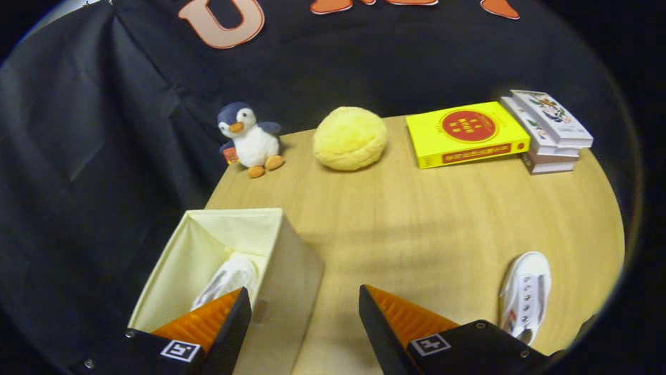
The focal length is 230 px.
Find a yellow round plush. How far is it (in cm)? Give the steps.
Pixel: (349, 138)
Opposite edges: (312, 139), (387, 139)
Size in pixels = 387 − 312 = 75 px
Real size ≈ 15.2 cm
Distance from the camera = focal length × real size ÷ size in pixels = 230 × 15.2 ÷ 75 = 46.6 cm
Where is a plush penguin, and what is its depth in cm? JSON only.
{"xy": [252, 138], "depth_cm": 55.3}
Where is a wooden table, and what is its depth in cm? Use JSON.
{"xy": [427, 230], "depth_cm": 33.9}
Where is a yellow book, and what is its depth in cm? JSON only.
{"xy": [466, 133], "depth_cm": 37.2}
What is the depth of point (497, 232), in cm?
27.4
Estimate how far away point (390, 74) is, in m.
0.520
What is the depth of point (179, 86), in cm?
73.7
